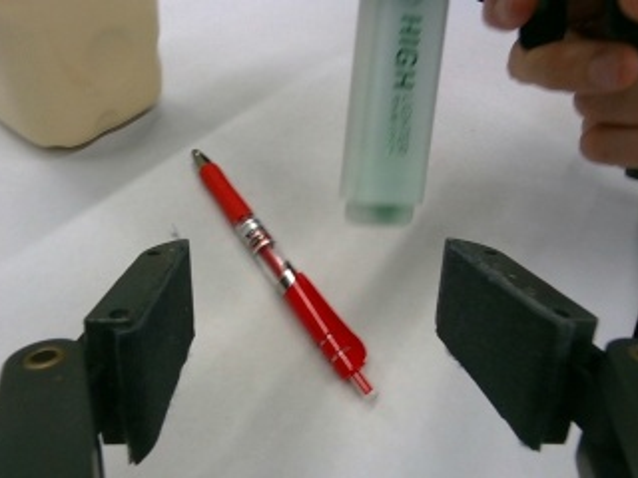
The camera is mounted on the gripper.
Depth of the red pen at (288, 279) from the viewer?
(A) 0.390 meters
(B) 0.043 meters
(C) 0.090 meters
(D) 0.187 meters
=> D
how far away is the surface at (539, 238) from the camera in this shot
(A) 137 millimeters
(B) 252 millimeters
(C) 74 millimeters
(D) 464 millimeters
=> B
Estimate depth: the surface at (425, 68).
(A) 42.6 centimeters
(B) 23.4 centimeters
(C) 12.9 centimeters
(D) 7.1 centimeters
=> C
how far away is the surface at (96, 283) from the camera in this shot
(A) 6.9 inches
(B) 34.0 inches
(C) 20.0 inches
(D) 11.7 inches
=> A
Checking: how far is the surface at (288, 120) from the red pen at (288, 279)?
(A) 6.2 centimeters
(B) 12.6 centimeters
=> B
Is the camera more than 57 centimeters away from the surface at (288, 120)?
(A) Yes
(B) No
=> B
